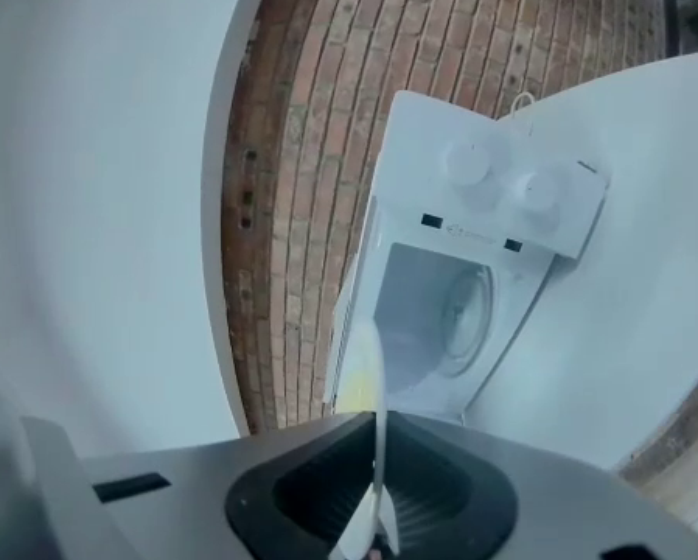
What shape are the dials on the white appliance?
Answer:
The dials are round.
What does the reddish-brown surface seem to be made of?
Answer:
Bricks and mortar
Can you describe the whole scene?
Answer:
A white microwave with two dials stands open on a pale surface, with a brick surface beside it. In the foreground, a gripper holds a thin, pale object with a yellow patch in front of the open cavity. The view is tilted and curved by a wide-angle lens.
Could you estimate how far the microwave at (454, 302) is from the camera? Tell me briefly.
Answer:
The depth of the microwave at (454, 302) is 17.7 inches.
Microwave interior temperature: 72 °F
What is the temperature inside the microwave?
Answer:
The temperature inside the microwave is 72 °F.
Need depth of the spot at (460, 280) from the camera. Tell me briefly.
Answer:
The distance between the lens and the spot at (460, 280) is 17.3 inches.
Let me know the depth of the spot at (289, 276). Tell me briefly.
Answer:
The spot at (289, 276) appears at a camera distance of 29.5 inches.
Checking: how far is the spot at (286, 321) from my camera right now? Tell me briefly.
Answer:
The camera is separated from the spot at (286, 321) by 32.4 inches.
